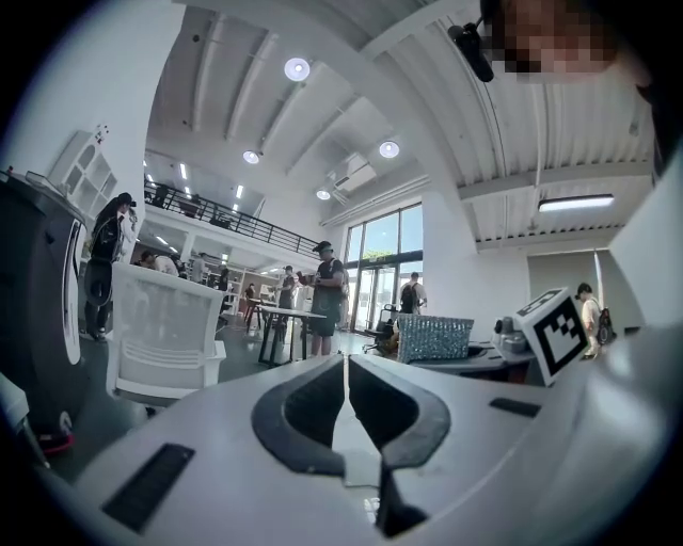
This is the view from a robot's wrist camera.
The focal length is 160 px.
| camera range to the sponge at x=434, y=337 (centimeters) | 15.6 |
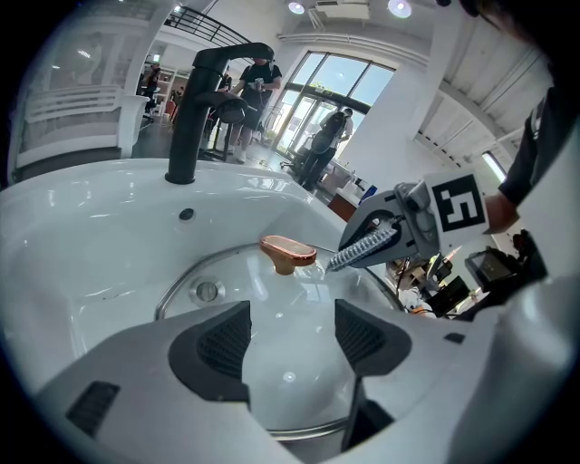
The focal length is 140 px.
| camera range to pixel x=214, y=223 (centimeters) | 21.0 |
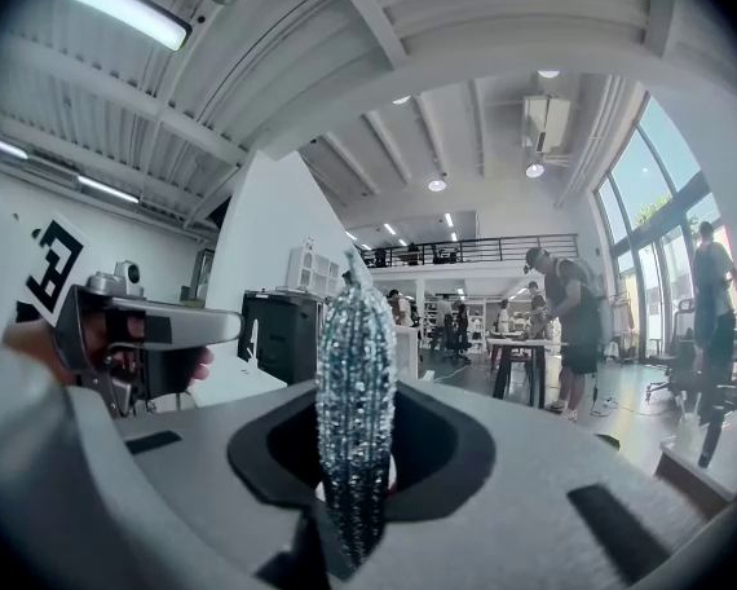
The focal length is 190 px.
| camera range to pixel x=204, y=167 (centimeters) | 173.4 |
